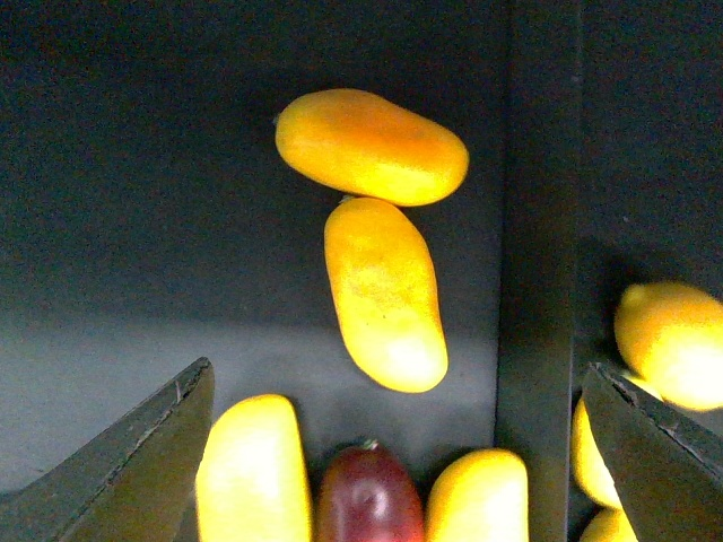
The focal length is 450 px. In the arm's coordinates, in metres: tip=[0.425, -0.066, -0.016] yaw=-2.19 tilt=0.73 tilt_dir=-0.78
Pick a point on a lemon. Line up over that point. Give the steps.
Lemon: pixel (672, 344)
Spot straight below the gripper: (328, 368)
Offset right in the image ~ 0.193 m
Offset up in the image ~ 0.017 m
Image right, in the arm's axes = (cos(yaw), sin(yaw)) = (cos(-2.19), sin(-2.19)) = (-0.580, -0.814)
Image up, in the arm's axes = (-sin(yaw), cos(yaw)) = (0.814, -0.580)
Move = offset right * image right + offset up * image up = 0.193 * (-0.580, -0.814) + 0.017 * (0.814, -0.580) = (-0.098, -0.167) m
Goal = tip + move = (0.425, -0.066) + (-0.098, -0.167) = (0.327, -0.233) m
Length of the move = sqrt((-0.098)**2 + (-0.167)**2) = 0.194 m
Already lined up (within 0.02 m)? 0.194 >= 0.02, so no
